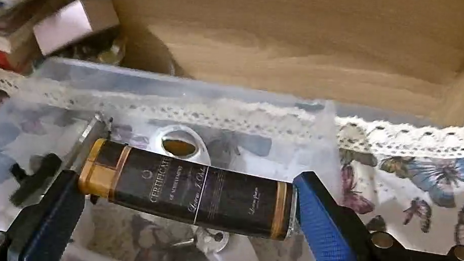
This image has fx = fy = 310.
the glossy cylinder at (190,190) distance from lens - 10.6 cm
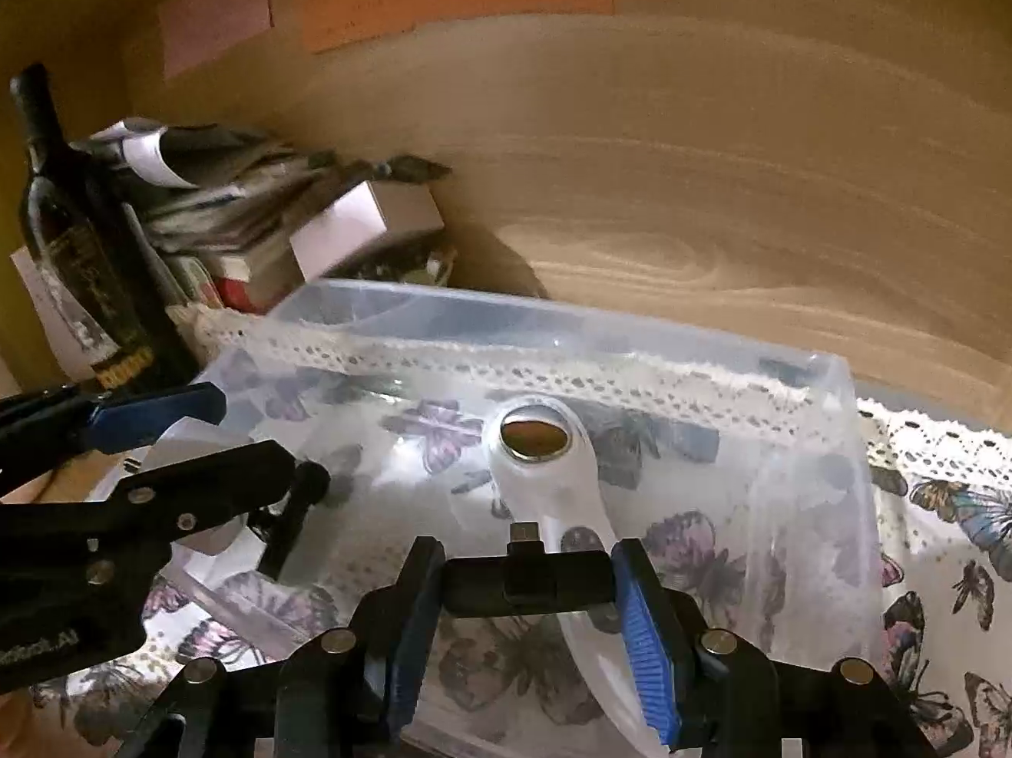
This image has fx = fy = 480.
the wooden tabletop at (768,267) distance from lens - 24.9 cm
